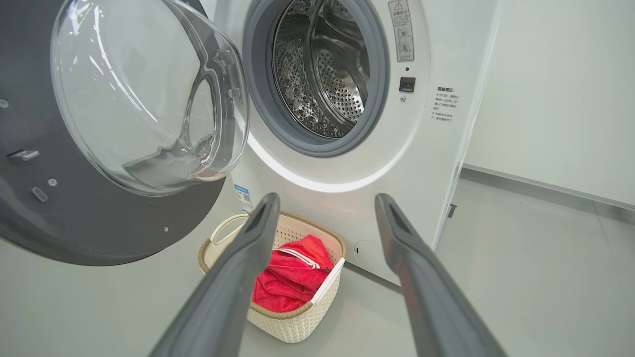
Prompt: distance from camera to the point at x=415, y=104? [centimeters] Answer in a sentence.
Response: The range from the camera to the point at x=415, y=104 is 36 centimeters.

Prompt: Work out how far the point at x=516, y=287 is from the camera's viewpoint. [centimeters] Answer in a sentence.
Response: The distance between the lens and the point at x=516, y=287 is 56 centimeters.

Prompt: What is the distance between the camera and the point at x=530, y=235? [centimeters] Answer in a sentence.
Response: The camera is separated from the point at x=530, y=235 by 70 centimeters.

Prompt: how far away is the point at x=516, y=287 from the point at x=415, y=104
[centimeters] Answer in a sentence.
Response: The point at x=516, y=287 lies at a distance from the point at x=415, y=104 of about 51 centimeters.

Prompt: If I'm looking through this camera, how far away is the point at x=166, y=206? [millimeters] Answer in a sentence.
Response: The range from the camera to the point at x=166, y=206 is 345 millimeters.

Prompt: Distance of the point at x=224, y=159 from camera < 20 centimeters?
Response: no

